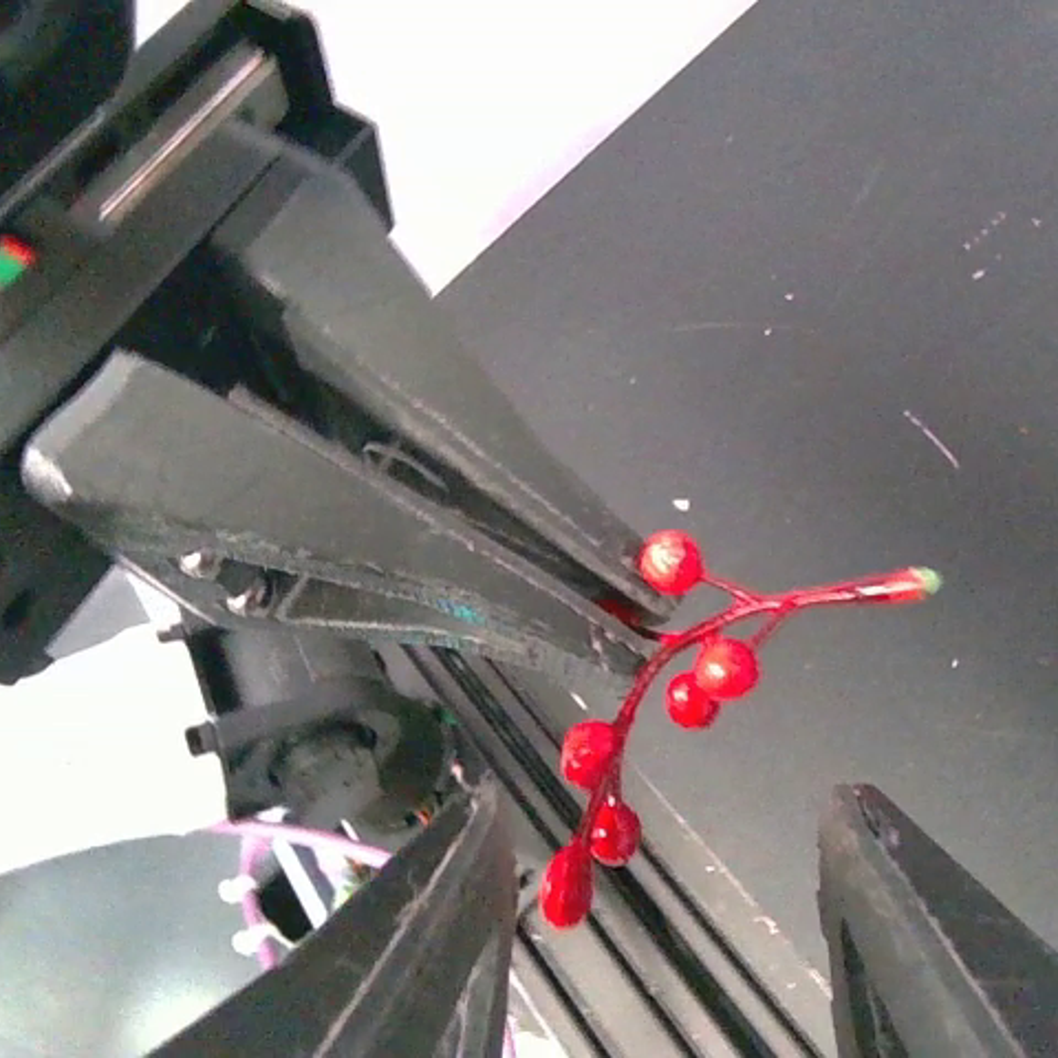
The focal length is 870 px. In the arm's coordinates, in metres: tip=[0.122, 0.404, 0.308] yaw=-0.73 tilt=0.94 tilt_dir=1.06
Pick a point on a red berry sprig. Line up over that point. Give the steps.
Red berry sprig: pixel (724, 673)
Spot straight below the gripper: (873, 923)
Error right in the picture ≈ 0.004 m
Error up in the picture ≈ 0.022 m
Picture right, in the arm's axes = (cos(yaw), sin(yaw)) = (cos(-0.73), sin(-0.73)) = (0.745, -0.667)
Picture up, in the arm's axes = (-sin(yaw), cos(yaw)) = (0.667, 0.745)
Move = error right × picture right + error up × picture up = 0.004 × (0.745, -0.667) + 0.022 × (0.667, 0.745) = (0.018, 0.014) m
Target = tip + move = (0.122, 0.404) + (0.018, 0.014) = (0.140, 0.418) m
Length of the move = √(0.018² + 0.014²) = 0.023 m
Already lined up (within 0.02 m)? 0.023 ≥ 0.02, so no
